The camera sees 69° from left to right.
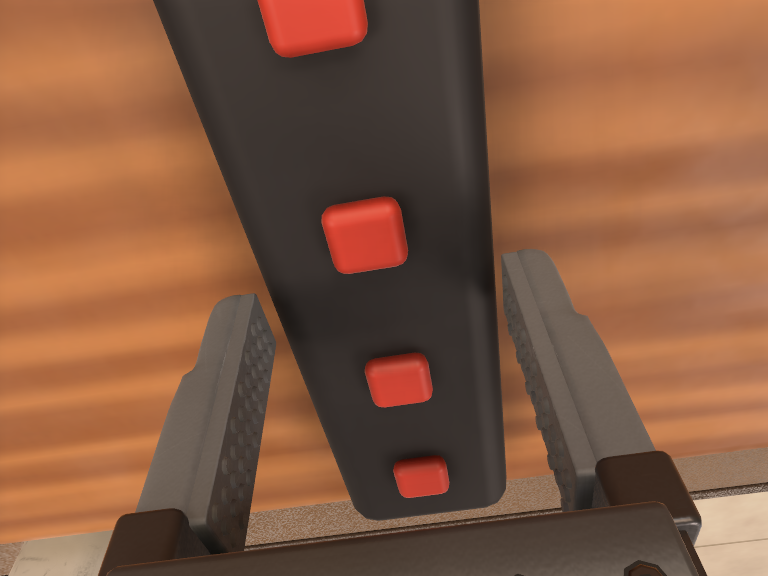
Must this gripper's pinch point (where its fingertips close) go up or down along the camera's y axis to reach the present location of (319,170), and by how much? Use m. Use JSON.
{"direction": "up", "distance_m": 0.025}

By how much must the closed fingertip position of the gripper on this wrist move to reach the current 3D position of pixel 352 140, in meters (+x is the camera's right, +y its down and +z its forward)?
(-0.006, -0.030, -0.026)

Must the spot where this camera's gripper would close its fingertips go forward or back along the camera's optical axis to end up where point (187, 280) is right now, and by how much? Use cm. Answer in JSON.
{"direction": "forward", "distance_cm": 3.1}

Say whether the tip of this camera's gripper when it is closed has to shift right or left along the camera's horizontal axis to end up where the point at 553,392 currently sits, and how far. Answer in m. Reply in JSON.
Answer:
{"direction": "right", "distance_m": 0.028}

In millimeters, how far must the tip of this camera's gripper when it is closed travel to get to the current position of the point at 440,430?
52

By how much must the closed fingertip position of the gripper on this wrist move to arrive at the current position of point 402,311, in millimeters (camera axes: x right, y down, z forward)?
(5, 3, 2)

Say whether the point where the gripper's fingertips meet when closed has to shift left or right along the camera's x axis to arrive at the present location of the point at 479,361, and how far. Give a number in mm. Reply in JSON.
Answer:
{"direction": "right", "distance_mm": 25}

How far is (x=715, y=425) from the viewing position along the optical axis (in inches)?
8.44

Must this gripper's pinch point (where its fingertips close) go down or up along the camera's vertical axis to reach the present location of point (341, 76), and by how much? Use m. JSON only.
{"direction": "up", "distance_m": 0.039}

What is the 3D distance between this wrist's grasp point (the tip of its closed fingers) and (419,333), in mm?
14

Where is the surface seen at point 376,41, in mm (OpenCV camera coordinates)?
(-1, -41, 93)

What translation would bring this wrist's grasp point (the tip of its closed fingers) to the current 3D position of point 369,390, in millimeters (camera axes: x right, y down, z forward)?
(-4, 25, 19)

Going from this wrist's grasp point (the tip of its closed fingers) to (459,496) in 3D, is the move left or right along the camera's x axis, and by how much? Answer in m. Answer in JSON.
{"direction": "right", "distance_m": 0.025}

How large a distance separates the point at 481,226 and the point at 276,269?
0.046 meters

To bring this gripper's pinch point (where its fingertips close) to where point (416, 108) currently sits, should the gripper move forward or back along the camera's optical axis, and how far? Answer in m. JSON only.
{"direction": "back", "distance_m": 0.029}

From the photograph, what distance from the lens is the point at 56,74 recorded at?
124mm

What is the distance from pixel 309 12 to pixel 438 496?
0.151m

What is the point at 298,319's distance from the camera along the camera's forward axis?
5.23 inches

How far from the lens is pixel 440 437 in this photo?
0.537 ft

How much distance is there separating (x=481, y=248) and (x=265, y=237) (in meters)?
0.047
